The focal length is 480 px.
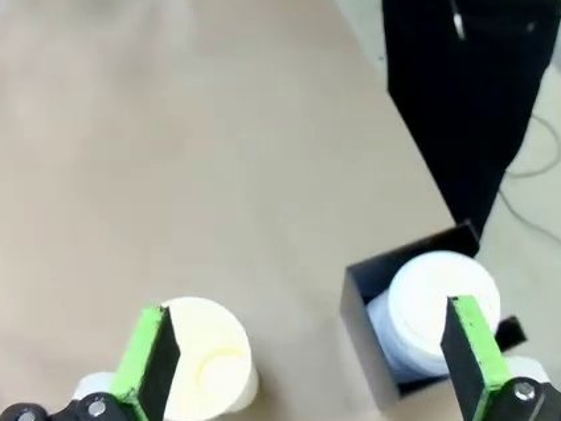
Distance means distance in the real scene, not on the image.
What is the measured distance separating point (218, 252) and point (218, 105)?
0.675 feet

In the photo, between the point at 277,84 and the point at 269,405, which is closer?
the point at 269,405

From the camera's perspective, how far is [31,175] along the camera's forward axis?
1.986 feet

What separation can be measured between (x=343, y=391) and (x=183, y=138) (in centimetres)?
36.2

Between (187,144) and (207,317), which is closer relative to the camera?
(207,317)

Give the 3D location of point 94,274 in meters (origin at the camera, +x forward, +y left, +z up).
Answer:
(0.535, 0.217, -0.076)

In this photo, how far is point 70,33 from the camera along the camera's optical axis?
0.720m

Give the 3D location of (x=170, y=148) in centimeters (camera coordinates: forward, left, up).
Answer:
(60.1, 14.1, 7.7)

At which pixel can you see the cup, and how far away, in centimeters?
(211, 368), 32.7 centimeters

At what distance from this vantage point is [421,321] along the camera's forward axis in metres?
0.349

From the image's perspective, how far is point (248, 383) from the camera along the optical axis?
0.328 meters

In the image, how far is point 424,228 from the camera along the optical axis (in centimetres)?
52.7

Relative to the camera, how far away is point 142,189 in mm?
579

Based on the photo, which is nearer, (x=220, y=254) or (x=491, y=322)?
(x=491, y=322)

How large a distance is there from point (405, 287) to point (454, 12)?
410 mm

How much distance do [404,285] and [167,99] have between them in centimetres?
42.5

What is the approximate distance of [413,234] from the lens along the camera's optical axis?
1.724ft

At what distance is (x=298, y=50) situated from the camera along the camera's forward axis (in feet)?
2.149
